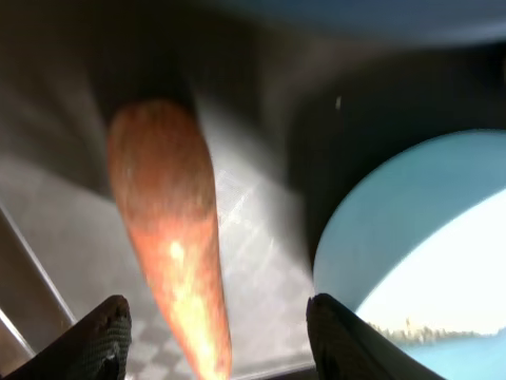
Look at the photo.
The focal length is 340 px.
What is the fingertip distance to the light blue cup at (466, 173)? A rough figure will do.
8cm.
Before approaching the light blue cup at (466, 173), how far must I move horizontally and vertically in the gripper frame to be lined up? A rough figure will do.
7cm right / 4cm up.
